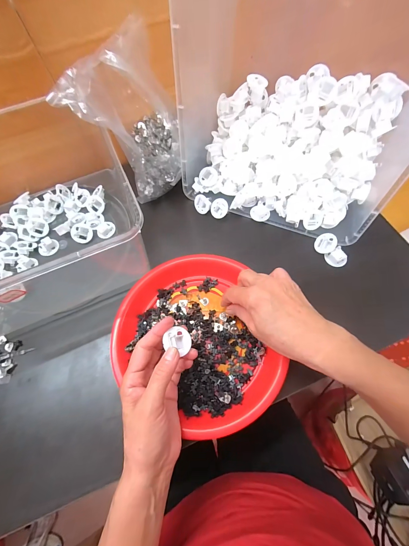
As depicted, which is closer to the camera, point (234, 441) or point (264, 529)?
point (264, 529)

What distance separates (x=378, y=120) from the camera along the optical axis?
0.326 m

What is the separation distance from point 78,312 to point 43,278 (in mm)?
88

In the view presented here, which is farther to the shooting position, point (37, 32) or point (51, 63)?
point (51, 63)

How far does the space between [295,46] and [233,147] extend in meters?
0.159

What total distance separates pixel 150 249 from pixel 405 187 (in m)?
0.850

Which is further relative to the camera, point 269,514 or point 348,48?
point 348,48

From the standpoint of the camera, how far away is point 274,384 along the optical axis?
11.41 inches

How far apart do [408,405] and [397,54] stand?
0.418 m

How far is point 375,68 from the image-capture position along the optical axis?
13.12 inches

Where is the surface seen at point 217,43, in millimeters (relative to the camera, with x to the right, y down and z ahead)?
(18, -315, 329)

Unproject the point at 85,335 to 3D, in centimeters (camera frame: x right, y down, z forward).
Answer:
(-17.7, 9.3, 35.6)

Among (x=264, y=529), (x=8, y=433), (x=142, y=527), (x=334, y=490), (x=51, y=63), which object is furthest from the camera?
(x=334, y=490)

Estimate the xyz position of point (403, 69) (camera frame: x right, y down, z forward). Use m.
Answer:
(0.262, -0.267, 0.314)

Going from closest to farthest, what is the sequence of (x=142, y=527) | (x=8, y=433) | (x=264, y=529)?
(x=142, y=527) < (x=264, y=529) < (x=8, y=433)

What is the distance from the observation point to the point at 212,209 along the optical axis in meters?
0.420

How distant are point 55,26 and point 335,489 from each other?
31.82 inches

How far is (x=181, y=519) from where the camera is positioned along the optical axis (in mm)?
321

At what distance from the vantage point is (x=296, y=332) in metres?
0.236

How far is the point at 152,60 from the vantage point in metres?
0.369

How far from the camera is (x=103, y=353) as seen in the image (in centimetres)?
34.3

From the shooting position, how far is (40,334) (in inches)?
14.13

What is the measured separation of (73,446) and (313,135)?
1.796 feet
